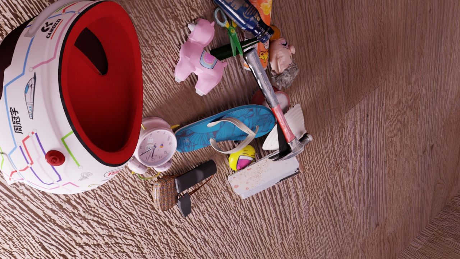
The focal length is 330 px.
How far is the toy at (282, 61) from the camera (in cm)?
89.4
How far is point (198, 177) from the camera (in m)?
0.908
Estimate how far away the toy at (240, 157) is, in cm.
100.5
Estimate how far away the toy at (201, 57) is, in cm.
75.9
